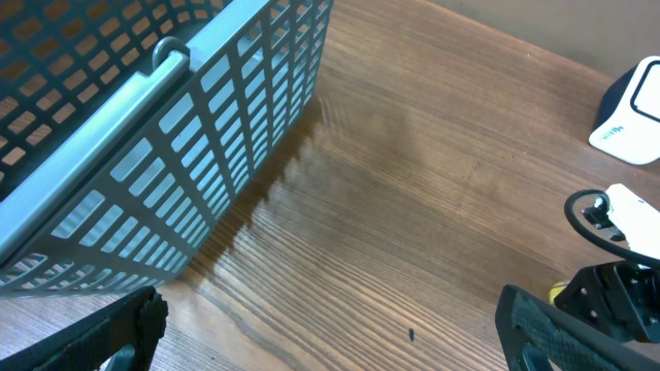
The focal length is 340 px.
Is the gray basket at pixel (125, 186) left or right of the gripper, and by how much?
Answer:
left: 11.4 cm
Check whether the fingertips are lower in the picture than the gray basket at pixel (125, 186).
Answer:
yes
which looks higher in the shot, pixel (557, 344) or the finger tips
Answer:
the finger tips
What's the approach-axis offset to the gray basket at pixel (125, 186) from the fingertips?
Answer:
roughly 9.5 cm
